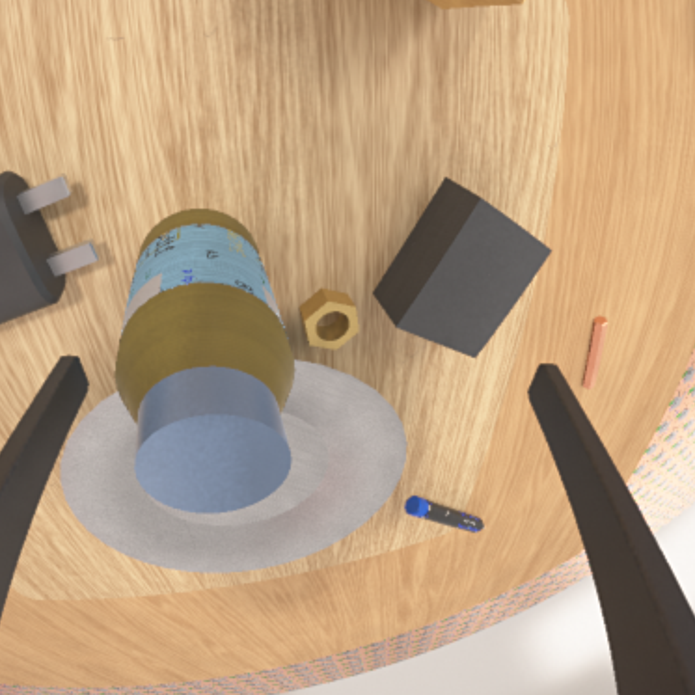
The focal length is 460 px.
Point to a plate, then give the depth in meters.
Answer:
(286, 526), 0.242 meters

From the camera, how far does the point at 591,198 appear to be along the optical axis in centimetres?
18.2

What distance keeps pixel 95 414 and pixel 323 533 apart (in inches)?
5.89

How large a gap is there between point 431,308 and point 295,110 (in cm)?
8.0

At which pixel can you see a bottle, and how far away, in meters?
[205, 366], 0.083 meters

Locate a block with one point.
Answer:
(459, 271)

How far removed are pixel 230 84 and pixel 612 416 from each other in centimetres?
33.6

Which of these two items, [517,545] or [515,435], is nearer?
[515,435]

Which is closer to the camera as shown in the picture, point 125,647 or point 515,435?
point 515,435

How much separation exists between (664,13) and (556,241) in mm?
128

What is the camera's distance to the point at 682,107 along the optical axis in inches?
6.57

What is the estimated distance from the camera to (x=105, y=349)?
15.4cm

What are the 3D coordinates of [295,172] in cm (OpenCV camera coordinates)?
(-1.6, -5.6, 13.8)

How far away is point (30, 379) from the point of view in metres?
0.150

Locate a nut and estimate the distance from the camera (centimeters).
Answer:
[330,330], 17.5 centimeters

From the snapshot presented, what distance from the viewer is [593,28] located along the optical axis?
0.133m

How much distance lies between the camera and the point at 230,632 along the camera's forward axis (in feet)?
1.159

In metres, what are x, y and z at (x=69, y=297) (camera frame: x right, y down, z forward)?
(-0.096, -0.016, 0.137)

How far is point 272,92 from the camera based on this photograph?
0.120m

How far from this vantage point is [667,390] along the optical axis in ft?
1.079
